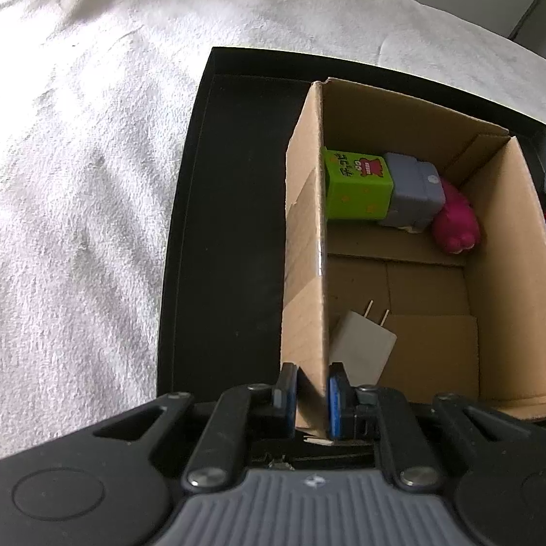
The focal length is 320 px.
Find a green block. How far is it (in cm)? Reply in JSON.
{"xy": [360, 184], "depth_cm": 19.5}
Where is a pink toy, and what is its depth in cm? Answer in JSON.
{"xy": [454, 226], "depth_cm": 21.9}
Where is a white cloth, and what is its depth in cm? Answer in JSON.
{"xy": [65, 85], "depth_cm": 24.1}
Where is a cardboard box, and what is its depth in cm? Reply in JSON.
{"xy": [479, 323], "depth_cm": 22.6}
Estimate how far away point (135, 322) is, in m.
0.190
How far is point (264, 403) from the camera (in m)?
0.092
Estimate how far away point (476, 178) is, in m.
0.233
